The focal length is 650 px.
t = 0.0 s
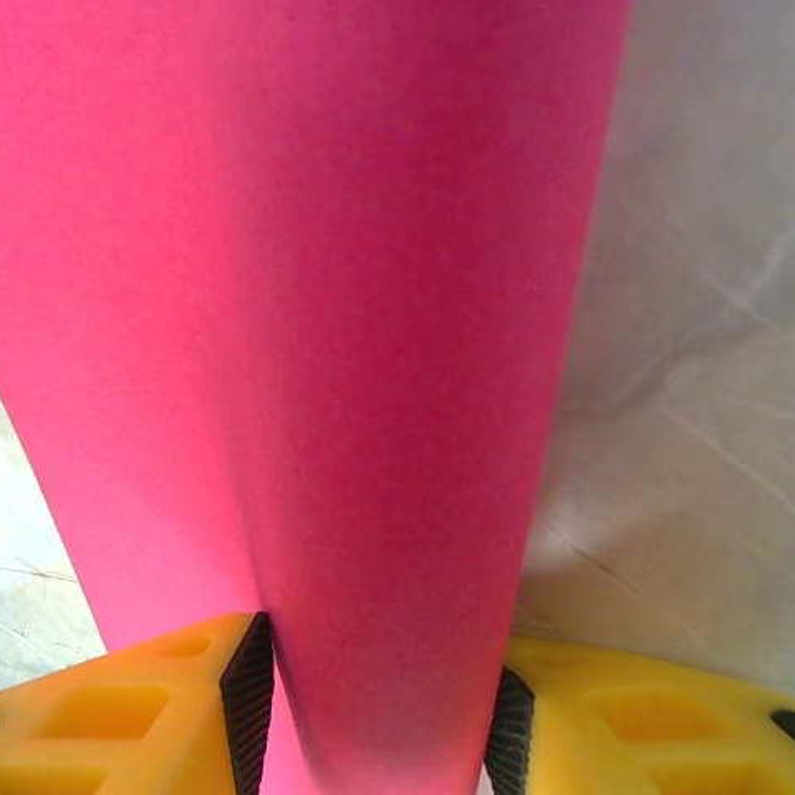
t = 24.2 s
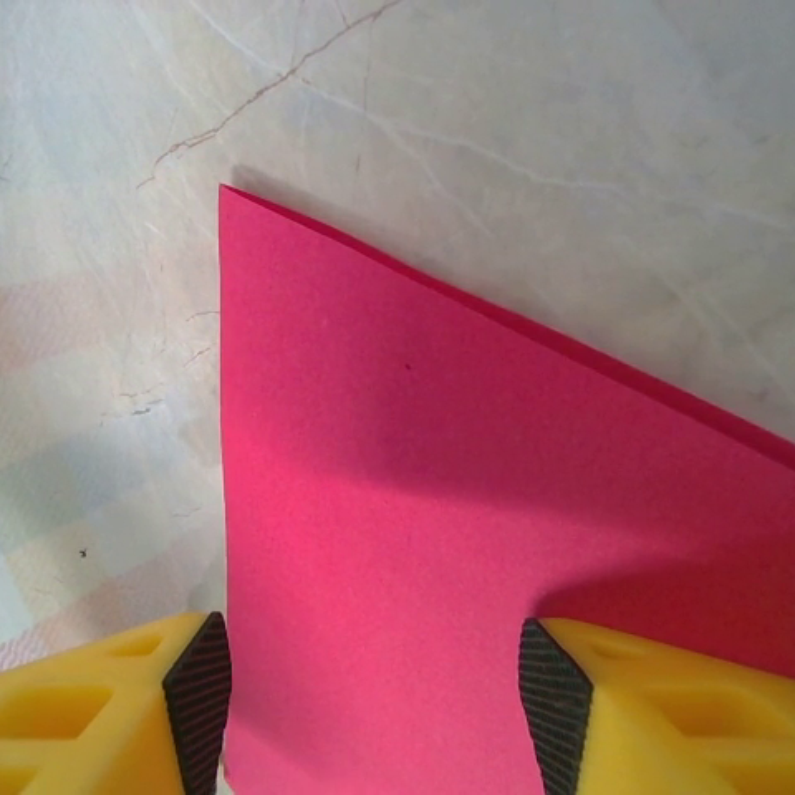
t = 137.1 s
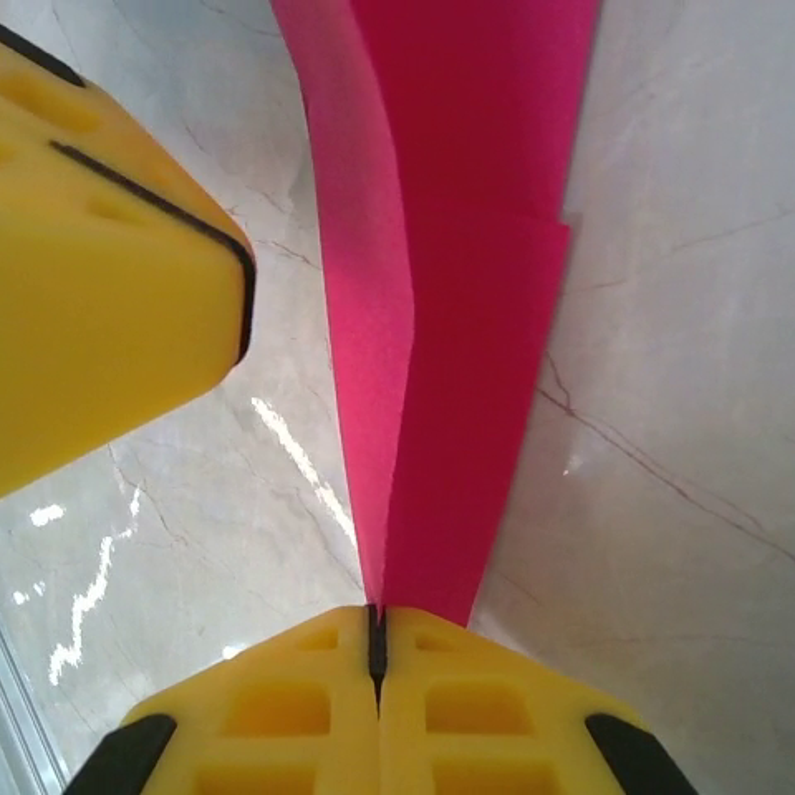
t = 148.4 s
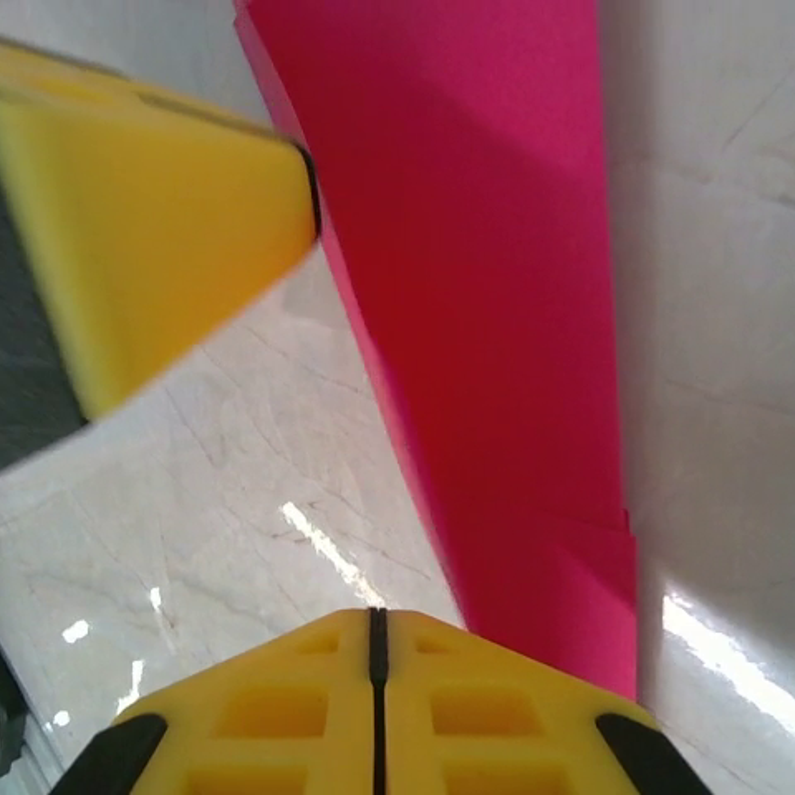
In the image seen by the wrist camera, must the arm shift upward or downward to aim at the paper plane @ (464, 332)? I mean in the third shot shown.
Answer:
In the picture, up.
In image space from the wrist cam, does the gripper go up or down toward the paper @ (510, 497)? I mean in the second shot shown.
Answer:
It's up.
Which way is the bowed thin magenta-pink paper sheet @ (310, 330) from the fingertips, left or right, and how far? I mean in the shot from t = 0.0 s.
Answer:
That's 6 millimetres left.
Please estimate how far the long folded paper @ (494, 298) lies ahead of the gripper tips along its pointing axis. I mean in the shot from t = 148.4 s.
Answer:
The long folded paper @ (494, 298): 37 millimetres.
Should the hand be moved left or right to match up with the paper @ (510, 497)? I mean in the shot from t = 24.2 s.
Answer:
Easy: right.
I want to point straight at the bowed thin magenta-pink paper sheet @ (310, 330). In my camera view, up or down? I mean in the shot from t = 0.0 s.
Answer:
Up.
